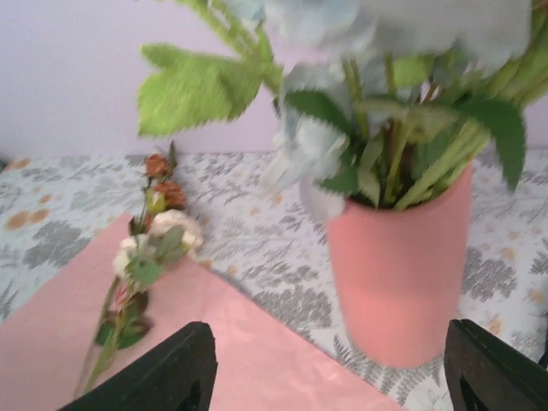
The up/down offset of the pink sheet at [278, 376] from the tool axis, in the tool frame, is 27.8 cm down.
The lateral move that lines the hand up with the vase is 3.5 cm right.
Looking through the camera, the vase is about 21.0 cm away.
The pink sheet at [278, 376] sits 36.1 cm from the gripper's fingertips.
